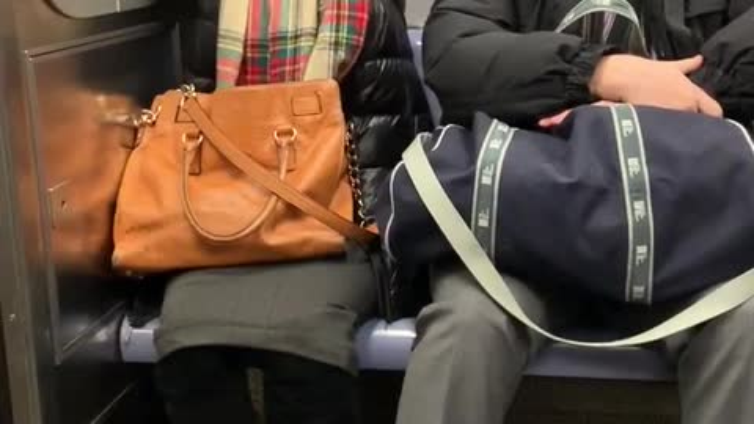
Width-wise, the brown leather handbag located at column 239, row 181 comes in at 1.1 feet.
